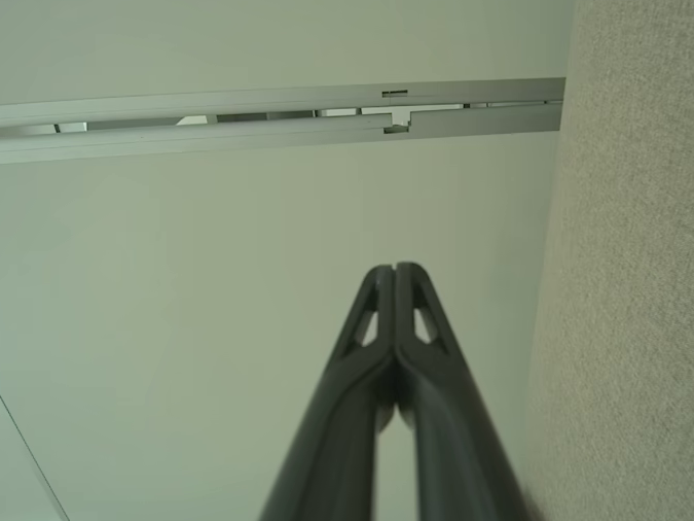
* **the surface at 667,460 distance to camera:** 204 mm
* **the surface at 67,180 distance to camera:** 635 mm
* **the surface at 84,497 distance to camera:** 920 mm
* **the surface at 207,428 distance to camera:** 828 mm
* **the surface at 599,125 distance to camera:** 247 mm
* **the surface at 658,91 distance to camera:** 194 mm
